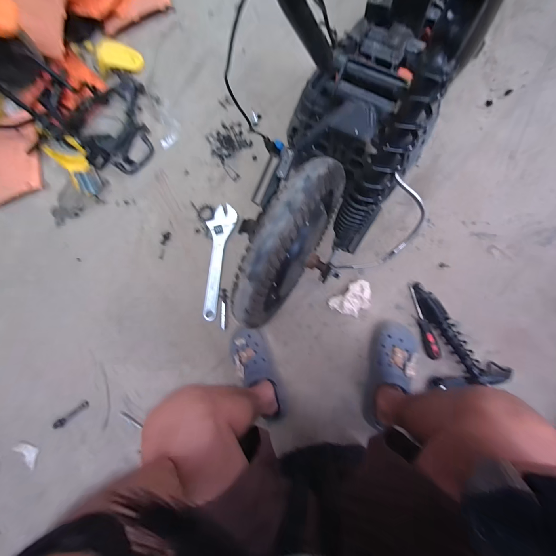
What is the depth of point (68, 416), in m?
0.776
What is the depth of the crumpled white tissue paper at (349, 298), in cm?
71.0
